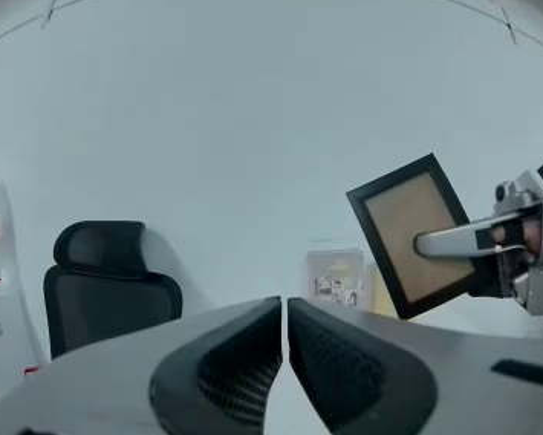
For this image, is the spot at <294, 247> less than 1000mm away from the camera? Yes.
What is the direct line distance between the spot at <239, 32> and the spot at <277, 242>? Report lengths in millimetres. Number only. 745
From the camera's point of view, is the spot at <363, 103> more than 470mm away? Yes.
Depth reading at the spot at <239, 32>? Report lengths in millimetres. Number only. 657
Is the spot at <156, 274> nearer than 1000mm to the camera or not? Yes.
